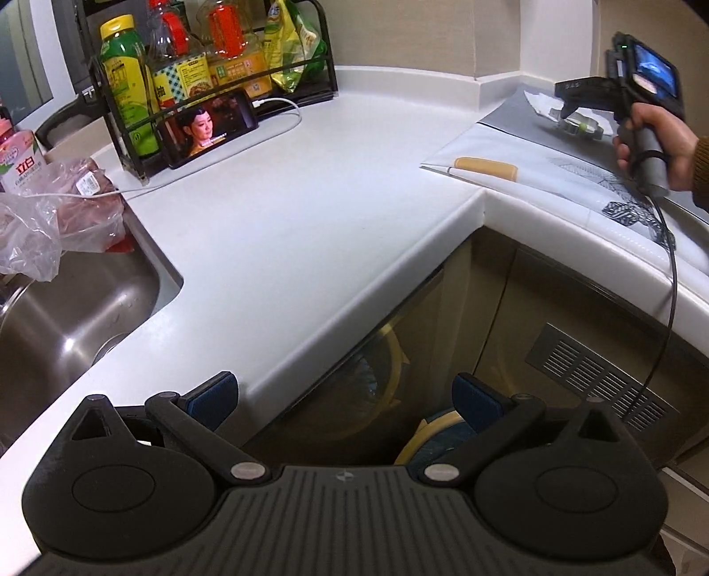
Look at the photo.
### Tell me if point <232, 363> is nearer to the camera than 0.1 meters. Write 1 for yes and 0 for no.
0

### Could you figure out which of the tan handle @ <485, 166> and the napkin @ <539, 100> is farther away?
the napkin

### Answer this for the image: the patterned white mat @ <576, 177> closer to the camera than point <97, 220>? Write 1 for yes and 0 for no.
1

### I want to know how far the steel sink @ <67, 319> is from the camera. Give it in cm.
39.9 centimeters

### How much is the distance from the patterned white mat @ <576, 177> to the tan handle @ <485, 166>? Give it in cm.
9.5 centimeters

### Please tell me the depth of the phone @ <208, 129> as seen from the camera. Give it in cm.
42.7 centimeters

